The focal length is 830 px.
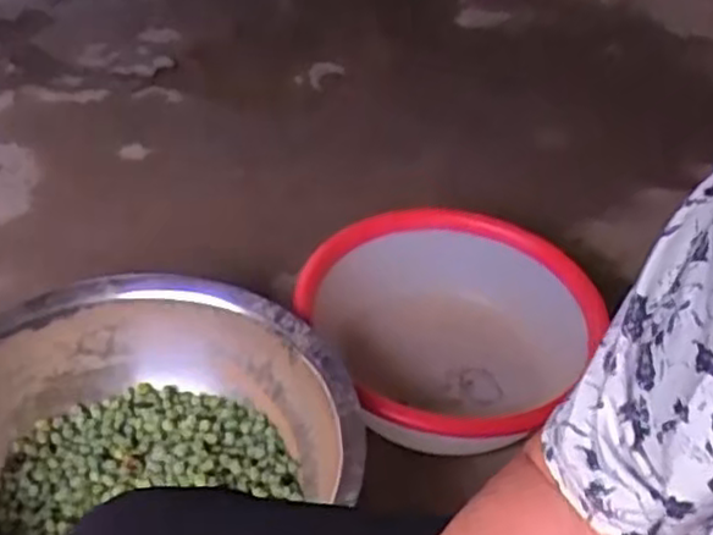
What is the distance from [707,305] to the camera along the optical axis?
286mm

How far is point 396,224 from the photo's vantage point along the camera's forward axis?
1081 mm

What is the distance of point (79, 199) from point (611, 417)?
1199mm

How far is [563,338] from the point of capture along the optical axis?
1.063 m

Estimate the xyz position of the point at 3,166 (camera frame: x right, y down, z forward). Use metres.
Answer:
(-0.556, -0.158, 1.303)

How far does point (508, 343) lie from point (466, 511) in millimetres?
721

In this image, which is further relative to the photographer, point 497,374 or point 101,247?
point 101,247

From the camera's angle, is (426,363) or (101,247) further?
(101,247)

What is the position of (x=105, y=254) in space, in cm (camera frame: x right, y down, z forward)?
(-39.7, -2.0, 131.2)

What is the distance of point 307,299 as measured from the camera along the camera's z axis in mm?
1015

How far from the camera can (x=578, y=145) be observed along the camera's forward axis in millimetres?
1520

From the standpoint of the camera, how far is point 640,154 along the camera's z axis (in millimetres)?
1584

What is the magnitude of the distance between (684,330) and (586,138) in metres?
1.283

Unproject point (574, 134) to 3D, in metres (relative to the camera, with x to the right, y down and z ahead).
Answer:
(0.392, -0.238, 1.508)

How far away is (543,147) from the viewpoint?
1.486 meters

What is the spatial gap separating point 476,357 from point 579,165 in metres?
0.607

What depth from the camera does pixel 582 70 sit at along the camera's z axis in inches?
61.66

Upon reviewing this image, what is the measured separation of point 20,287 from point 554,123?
943 millimetres

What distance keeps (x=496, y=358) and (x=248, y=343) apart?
1.043 ft

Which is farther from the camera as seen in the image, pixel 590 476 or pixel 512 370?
pixel 512 370

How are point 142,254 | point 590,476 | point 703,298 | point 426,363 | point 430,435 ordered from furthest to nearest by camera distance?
point 142,254, point 426,363, point 430,435, point 590,476, point 703,298

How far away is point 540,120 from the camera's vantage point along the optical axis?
1.493 metres

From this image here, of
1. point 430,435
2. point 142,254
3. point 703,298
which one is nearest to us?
point 703,298
